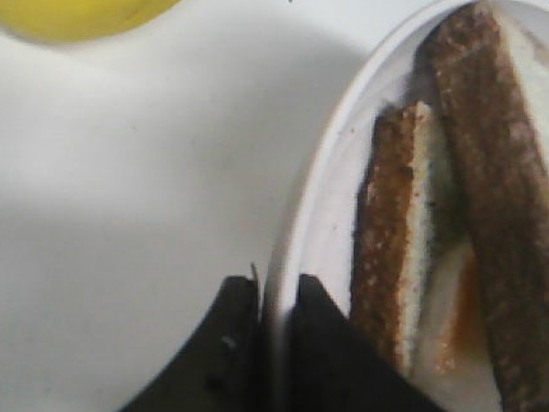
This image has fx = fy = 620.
- Range to the point at (535, 193)?
- About 14.2 cm
- Is the point at (277, 365) or is the point at (213, 278) the farther one from the camera?
- The point at (213, 278)
- Please determine how far apart the point at (47, 19) and the point at (213, 278) are.
- About 10.2 cm
- Where along the depth axis is the point at (342, 336), counting from the camera?
- About 9.5 cm
